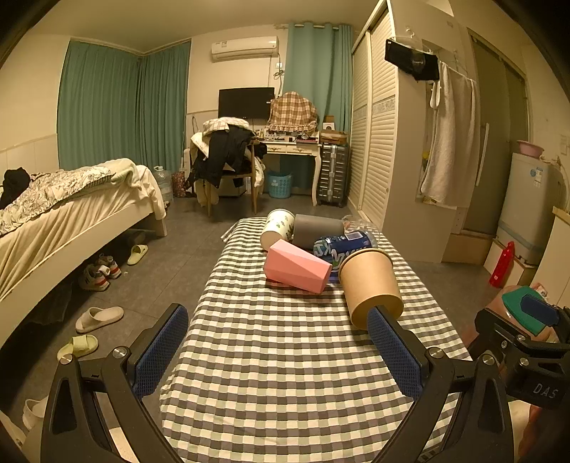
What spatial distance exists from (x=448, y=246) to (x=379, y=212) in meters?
0.649

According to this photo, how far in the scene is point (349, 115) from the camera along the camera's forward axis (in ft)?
7.557

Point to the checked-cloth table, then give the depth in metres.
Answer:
(285,356), 0.234 metres

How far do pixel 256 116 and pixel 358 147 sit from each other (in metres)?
1.334

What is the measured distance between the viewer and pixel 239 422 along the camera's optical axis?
0.511 feet

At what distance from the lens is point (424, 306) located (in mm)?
300

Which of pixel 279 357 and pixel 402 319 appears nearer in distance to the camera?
pixel 279 357

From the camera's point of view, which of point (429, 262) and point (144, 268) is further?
point (429, 262)

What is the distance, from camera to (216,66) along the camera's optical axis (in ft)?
7.248

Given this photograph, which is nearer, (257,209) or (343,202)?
(257,209)

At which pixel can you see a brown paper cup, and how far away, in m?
[371, 285], 0.250 m

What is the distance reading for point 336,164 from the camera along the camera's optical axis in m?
2.246

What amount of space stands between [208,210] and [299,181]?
4.103 ft

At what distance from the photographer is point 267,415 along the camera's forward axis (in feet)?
0.544

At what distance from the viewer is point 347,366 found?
0.718 feet

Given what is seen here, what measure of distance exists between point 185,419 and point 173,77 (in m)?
3.774

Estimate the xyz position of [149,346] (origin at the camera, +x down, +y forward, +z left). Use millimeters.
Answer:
(41, 70, 51)

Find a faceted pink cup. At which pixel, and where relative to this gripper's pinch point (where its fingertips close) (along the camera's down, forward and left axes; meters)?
(296, 266), offset (-0.001, 0.195, -0.028)

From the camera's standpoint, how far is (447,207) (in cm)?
119.1

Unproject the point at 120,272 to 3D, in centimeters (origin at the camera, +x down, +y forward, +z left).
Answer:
(18.5, 112.9, 99.6)
